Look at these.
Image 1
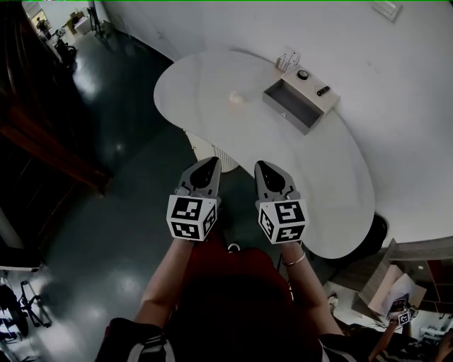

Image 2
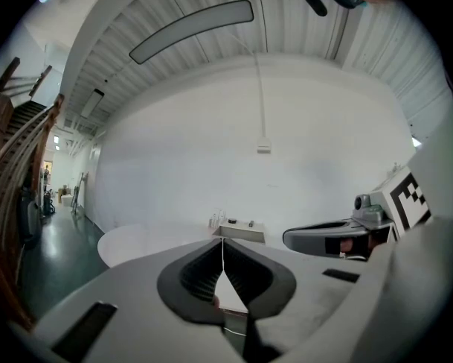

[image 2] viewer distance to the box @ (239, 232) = 56 centimetres
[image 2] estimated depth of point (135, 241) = 37 centimetres
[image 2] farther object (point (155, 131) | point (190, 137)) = point (155, 131)
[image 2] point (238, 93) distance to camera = 83 centimetres
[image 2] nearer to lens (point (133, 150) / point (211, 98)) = point (211, 98)
